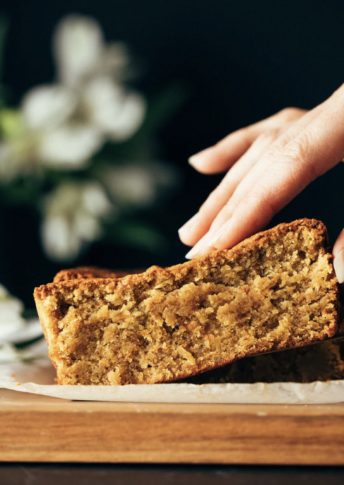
The loaf cake at pixel (193, 311) appears at a camera distance of 28.3 centimeters.
Comparing the point at (172, 273) and the blurred white flower at pixel (74, 218), the smaller distance from the camera belongs to the point at (172, 273).
The flower petal at pixel (77, 48) is at a depth of 47.2 centimeters.
Given the point at (233, 12) and the point at (152, 308), the farther one from the lens is the point at (233, 12).
